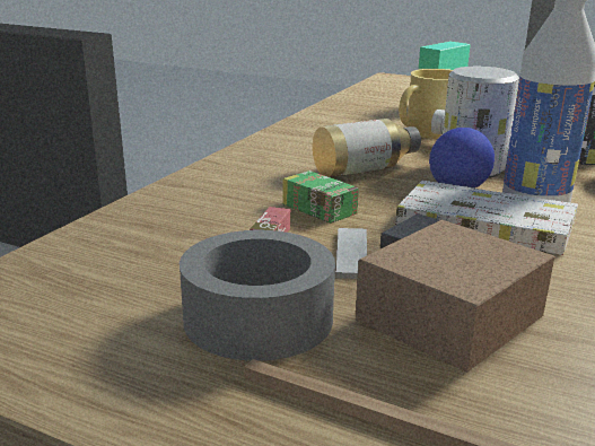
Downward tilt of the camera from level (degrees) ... 23°
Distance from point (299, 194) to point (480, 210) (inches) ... 6.8 in
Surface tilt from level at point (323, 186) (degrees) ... 2°
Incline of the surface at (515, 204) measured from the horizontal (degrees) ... 0°
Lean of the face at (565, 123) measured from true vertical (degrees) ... 0°
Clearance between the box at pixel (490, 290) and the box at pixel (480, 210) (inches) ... 3.4 in
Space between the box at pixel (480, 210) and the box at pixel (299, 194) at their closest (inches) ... 1.7 in
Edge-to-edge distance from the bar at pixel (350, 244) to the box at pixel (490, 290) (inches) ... 1.4 in
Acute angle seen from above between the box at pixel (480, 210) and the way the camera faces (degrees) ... 65°
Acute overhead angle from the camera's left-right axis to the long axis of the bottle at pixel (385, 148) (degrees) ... 26°
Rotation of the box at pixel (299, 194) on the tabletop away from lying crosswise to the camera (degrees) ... 47°
